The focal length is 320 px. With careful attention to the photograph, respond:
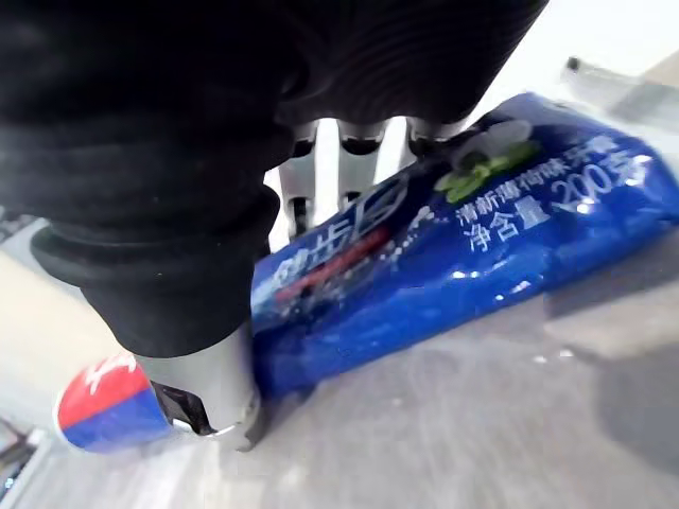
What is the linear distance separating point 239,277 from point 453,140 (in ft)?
0.27

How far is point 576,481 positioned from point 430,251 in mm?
60

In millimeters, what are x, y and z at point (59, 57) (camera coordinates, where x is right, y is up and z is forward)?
(-32, 23, 37)

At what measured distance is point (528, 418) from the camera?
0.08 meters

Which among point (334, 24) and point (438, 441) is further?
point (438, 441)

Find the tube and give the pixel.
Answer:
(467, 239)

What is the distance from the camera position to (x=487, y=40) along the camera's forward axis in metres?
0.06

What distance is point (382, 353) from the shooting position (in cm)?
9.4

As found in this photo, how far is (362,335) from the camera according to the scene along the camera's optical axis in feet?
0.30

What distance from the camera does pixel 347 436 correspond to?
0.10 metres

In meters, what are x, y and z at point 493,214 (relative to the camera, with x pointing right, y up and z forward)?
(0.041, 0.012, 0.084)

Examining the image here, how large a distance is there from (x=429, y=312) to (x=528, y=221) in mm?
33

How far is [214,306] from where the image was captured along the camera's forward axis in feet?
0.21

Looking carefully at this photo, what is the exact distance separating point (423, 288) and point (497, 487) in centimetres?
4.9

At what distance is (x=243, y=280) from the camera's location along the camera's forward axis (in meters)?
0.06

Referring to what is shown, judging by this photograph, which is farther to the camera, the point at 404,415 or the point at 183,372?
the point at 404,415

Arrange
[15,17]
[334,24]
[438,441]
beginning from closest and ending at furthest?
[15,17]
[334,24]
[438,441]

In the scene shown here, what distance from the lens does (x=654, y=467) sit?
0.213ft
